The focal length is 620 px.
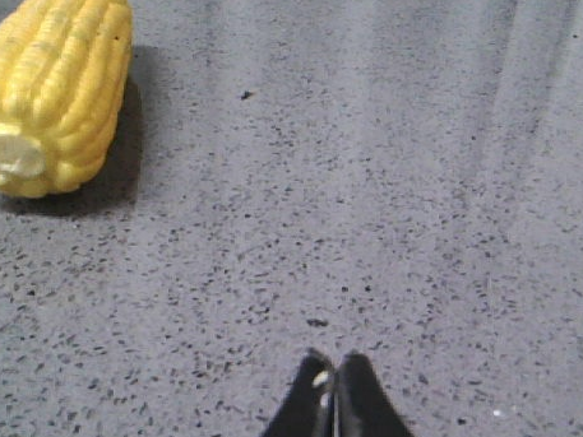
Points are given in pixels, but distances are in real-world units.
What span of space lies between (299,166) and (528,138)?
11.3 centimetres

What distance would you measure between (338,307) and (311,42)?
0.223 m

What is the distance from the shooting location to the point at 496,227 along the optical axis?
0.755 ft

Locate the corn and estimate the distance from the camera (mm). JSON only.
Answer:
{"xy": [45, 83], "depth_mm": 209}

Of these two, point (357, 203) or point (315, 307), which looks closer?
point (315, 307)

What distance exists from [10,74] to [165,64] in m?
0.133

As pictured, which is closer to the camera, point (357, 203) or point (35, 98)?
point (35, 98)

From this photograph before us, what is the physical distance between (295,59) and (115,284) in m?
0.197

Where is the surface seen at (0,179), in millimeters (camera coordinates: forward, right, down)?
(213, -94, -13)

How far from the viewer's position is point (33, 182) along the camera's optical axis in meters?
0.215

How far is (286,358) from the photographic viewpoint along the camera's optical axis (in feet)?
0.575

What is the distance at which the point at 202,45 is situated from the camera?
35.8cm

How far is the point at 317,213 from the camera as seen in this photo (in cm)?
23.2

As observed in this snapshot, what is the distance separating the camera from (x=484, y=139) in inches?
11.24

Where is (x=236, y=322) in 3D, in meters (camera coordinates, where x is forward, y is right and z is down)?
(0.186, -0.016, 0.031)

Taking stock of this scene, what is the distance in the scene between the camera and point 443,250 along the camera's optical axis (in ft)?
0.713

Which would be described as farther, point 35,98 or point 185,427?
point 35,98

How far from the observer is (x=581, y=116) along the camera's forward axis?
0.310 meters
